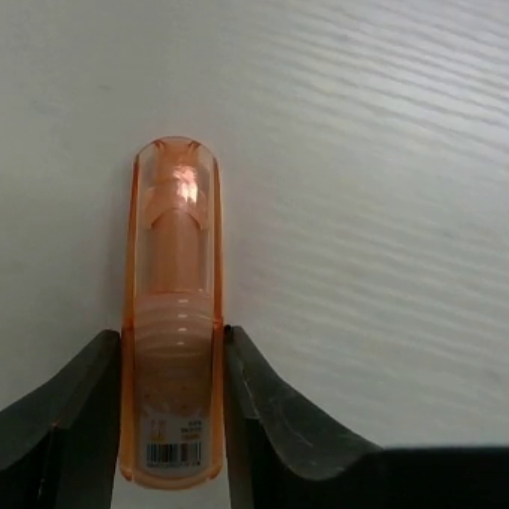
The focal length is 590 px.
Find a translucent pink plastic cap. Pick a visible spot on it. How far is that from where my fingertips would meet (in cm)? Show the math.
Where the fingertips would meet: pixel (173, 342), depth ≈ 14.9 cm
Translucent pink plastic cap: pixel (172, 434), depth ≈ 14.4 cm
Ahead = object depth - fingertip depth = 14.4 - 14.9 = -0.5 cm
Right of the fingertips ≈ 0.0 cm
Down from the fingertips ≈ 2.2 cm
Total distance = √(ahead² + right² + down²) = √((-0.5)² + 0.0² + 2.2²) = 2.3 cm
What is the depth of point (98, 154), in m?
0.159
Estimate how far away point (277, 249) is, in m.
0.159
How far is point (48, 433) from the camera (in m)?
0.082
